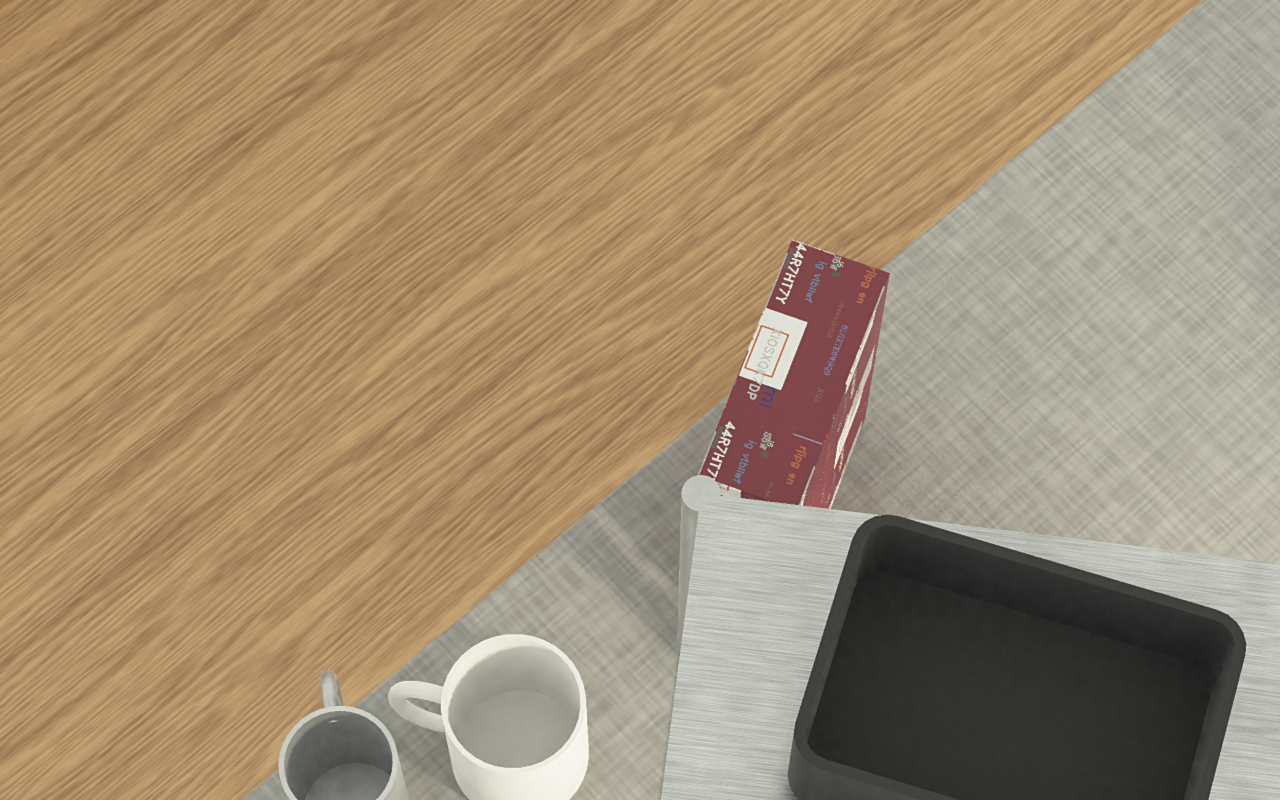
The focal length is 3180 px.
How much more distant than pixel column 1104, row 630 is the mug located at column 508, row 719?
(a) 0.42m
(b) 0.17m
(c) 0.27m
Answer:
(c) 0.27m
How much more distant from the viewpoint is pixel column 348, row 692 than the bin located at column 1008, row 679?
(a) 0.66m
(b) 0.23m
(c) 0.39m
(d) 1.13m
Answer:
(d) 1.13m
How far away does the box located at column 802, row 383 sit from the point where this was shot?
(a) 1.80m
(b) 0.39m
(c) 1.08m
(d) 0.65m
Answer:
(a) 1.80m
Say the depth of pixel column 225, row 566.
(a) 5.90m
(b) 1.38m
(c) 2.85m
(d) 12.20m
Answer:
(c) 2.85m
